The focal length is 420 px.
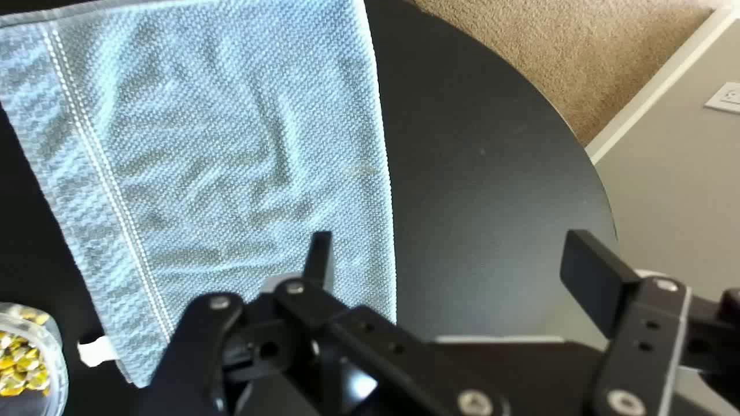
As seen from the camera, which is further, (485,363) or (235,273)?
(235,273)

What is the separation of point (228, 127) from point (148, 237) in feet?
0.487

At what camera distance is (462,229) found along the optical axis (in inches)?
20.38

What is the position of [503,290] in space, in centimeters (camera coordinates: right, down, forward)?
(17.6, 11.0, 57.0)

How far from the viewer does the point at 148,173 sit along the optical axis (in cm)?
42.1

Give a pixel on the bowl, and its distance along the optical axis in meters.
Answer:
[58, 352], 0.436 meters

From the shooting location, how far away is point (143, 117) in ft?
1.310

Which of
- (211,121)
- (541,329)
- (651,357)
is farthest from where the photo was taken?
(541,329)

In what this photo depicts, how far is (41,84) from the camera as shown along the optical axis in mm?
372

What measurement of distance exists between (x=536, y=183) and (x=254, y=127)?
333mm

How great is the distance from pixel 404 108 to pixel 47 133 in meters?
0.338

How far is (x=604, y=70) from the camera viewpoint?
1.409 metres

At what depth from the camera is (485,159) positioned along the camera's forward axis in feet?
1.598

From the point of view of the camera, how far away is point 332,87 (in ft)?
1.378

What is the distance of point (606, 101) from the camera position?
1459 millimetres

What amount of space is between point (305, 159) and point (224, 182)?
0.087 metres

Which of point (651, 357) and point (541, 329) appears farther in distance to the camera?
point (541, 329)

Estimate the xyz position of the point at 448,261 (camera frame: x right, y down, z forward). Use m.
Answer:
(0.095, 0.066, 0.533)
